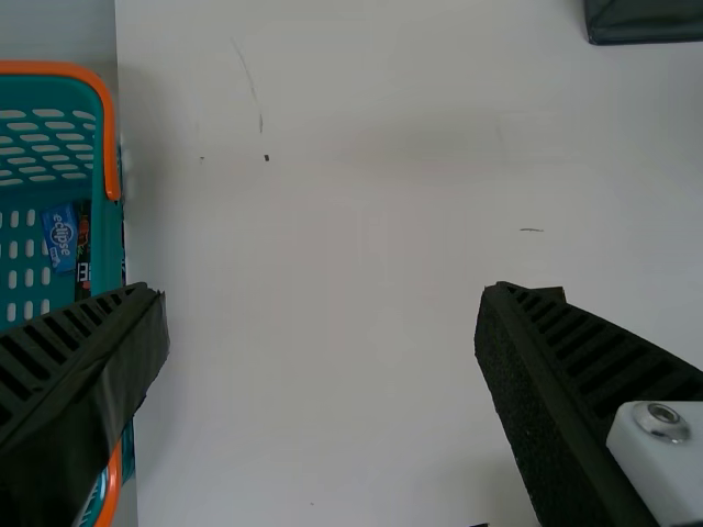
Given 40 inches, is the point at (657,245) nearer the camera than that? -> yes
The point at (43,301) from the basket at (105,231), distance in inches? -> Just about 9.7 inches.
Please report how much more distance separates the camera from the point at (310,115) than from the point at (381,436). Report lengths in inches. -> About 2.1 inches.
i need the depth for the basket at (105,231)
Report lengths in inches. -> The camera is 12.1 inches from the basket at (105,231).
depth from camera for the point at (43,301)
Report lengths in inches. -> The depth is 18.7 inches.
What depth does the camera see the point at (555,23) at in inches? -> The depth is 18.1 inches.
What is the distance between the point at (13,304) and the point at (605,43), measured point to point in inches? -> The distance is about 27.9 inches.
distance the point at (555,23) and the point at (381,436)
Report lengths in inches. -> I'd say 18.1 inches.
